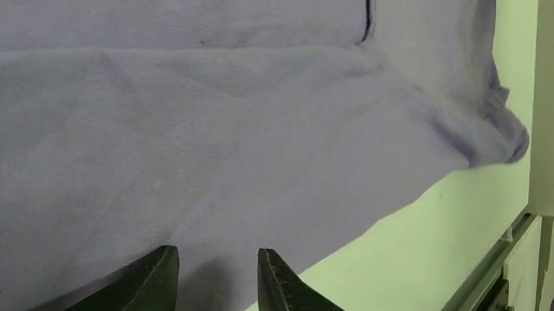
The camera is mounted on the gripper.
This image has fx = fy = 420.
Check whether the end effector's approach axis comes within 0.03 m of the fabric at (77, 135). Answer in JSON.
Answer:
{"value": false}
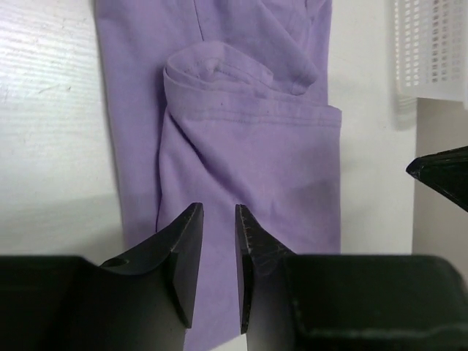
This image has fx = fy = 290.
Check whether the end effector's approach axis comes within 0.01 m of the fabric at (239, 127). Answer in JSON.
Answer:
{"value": false}
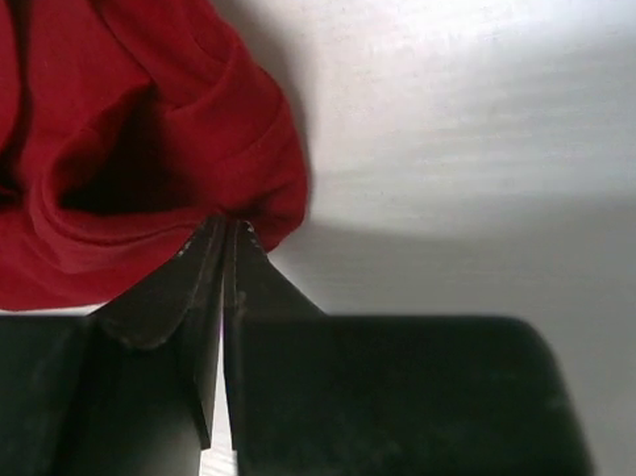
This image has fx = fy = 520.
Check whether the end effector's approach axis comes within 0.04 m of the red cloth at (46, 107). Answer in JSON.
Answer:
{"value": false}
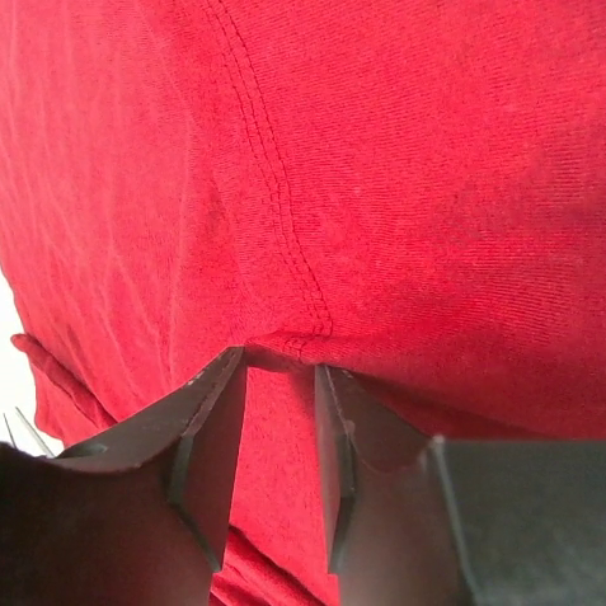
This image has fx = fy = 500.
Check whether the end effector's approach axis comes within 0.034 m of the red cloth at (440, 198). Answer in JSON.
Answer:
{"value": false}
